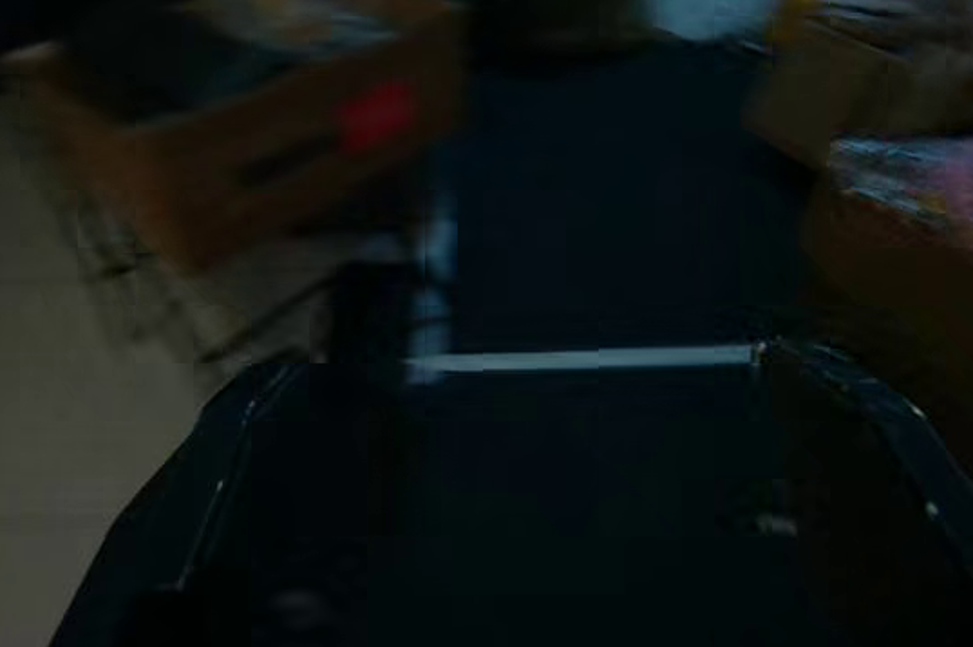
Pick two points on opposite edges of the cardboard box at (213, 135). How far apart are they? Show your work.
Real size ≈ 48.9 cm
Opposite edges: (70, 168), (463, 80)
Size in pixels = √((463 - 70)² + (168 - 80)²) = 403 px
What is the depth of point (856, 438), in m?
0.08
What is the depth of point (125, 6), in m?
0.91
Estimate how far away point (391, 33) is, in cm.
87.9
